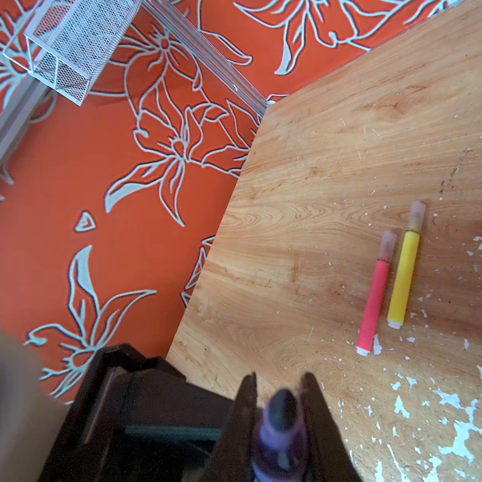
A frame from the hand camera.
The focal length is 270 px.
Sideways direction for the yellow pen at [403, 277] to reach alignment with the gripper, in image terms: left.
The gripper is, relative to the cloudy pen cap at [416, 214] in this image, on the left.
